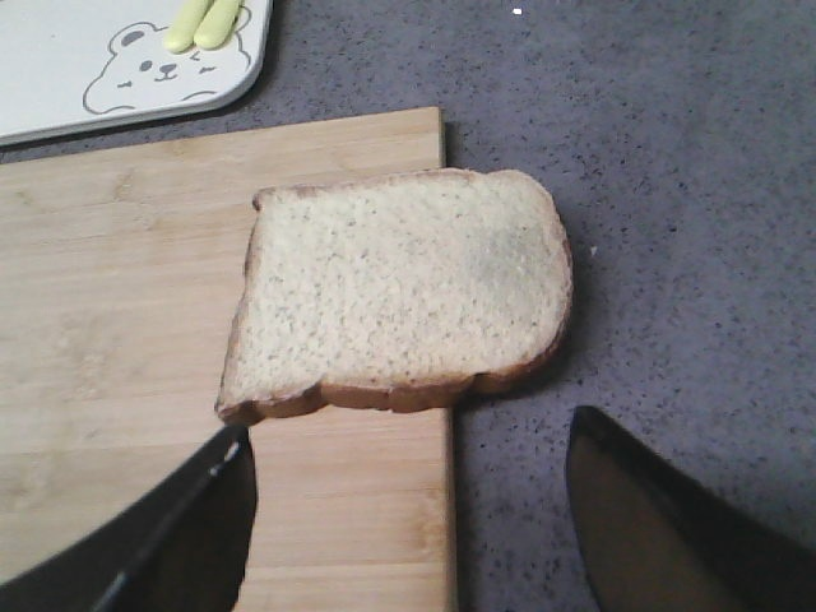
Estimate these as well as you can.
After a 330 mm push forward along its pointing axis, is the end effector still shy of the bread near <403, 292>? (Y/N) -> N.
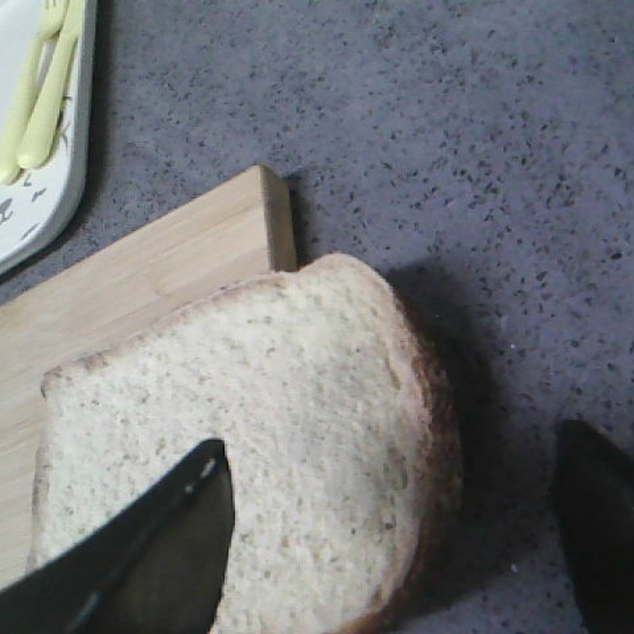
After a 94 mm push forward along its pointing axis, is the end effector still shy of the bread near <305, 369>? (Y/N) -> N.
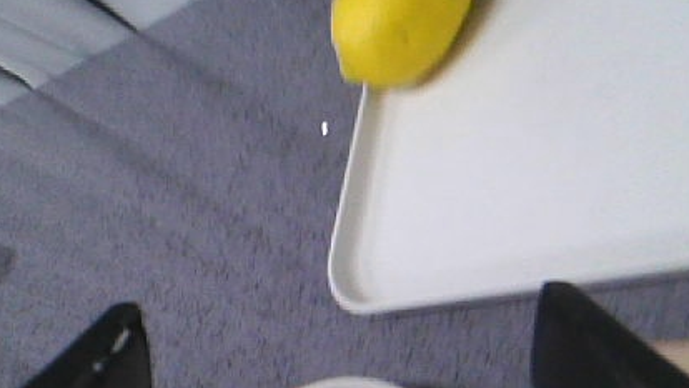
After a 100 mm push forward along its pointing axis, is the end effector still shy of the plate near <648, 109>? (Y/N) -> Y.
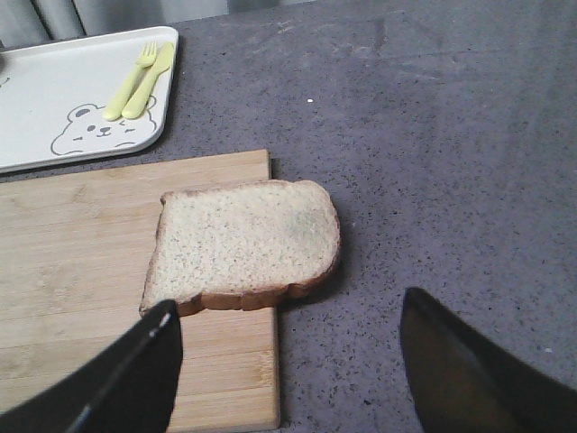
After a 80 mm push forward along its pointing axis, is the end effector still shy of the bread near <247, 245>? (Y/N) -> Y.
